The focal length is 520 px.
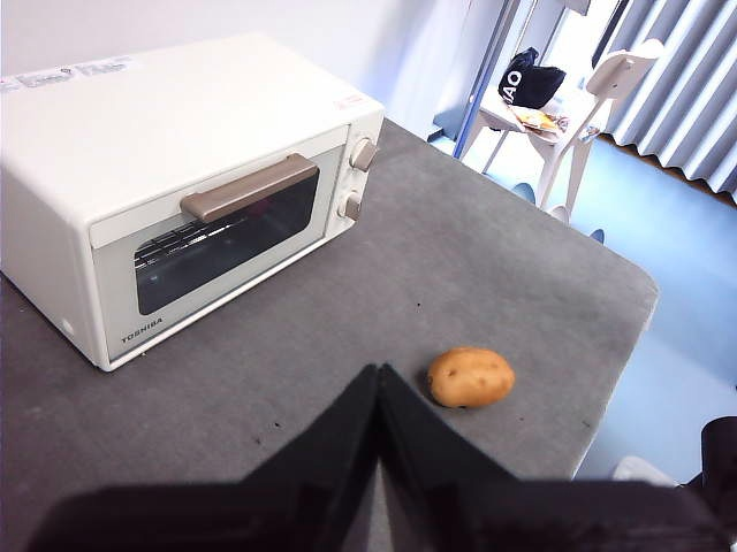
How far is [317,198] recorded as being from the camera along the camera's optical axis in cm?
59.4

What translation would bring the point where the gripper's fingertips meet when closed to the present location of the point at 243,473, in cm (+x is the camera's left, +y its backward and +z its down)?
(11.9, -34.0, 14.4)

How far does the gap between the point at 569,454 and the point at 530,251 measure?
34.2 centimetres

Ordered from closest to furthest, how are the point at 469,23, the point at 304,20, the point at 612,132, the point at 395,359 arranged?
the point at 395,359 → the point at 304,20 → the point at 469,23 → the point at 612,132

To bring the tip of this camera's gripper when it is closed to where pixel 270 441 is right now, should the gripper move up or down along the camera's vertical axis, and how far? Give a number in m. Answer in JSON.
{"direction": "down", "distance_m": 0.124}

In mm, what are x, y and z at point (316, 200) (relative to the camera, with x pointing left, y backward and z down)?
(70, -595, -87)

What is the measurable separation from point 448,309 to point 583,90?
4.758 feet

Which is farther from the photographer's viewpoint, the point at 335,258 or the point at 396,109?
the point at 396,109

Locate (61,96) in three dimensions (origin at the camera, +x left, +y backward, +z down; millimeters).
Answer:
(269, -448, -155)

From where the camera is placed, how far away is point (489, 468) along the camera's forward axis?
82 mm

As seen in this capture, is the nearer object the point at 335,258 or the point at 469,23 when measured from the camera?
the point at 335,258

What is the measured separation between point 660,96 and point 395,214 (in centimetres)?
267.4

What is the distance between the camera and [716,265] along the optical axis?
2.411m

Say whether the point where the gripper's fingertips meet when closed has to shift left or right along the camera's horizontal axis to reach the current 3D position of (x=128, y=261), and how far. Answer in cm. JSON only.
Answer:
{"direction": "left", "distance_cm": 19.5}

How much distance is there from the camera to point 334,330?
603 millimetres

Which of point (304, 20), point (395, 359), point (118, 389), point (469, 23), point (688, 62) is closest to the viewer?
point (118, 389)

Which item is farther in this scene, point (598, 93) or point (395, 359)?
point (598, 93)

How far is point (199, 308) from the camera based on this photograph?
53.3 centimetres

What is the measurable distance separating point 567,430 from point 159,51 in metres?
0.596

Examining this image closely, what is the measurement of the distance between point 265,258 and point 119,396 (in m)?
0.198

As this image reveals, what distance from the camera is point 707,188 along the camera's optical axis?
298.4cm

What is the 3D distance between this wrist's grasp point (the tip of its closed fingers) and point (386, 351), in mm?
481

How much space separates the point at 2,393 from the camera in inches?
18.25

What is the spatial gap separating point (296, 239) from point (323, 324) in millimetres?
104

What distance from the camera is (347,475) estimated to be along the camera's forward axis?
8.3 centimetres

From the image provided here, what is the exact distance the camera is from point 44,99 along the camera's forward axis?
439mm

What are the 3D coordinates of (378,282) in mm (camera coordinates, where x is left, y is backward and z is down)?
(-1, -678, 7)
